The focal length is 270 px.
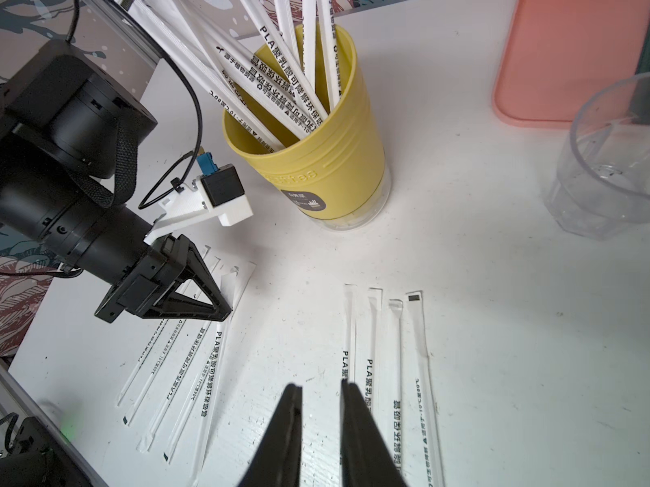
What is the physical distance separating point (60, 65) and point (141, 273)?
0.135m

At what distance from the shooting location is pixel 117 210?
22.0 cm

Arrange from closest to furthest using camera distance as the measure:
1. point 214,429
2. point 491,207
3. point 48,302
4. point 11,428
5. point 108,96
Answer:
point 108,96
point 491,207
point 214,429
point 11,428
point 48,302

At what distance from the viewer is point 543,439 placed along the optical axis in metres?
0.210

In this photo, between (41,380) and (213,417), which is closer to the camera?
(213,417)

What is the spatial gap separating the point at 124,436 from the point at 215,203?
33.9 cm

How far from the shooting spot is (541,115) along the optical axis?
0.916ft

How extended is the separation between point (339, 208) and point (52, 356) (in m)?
0.573

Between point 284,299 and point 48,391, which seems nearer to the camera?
point 284,299

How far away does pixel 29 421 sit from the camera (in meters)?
0.418

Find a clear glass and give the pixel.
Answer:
(635, 156)

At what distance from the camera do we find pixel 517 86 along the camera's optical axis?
0.296 meters

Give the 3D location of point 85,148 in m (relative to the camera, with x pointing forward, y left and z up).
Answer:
(0.187, 0.169, 0.062)

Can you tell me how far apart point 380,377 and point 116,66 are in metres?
0.848

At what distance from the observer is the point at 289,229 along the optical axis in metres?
0.355

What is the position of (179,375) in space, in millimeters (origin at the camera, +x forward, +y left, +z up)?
(351, 190, -160)

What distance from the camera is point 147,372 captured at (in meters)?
0.373

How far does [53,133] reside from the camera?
17.7 cm
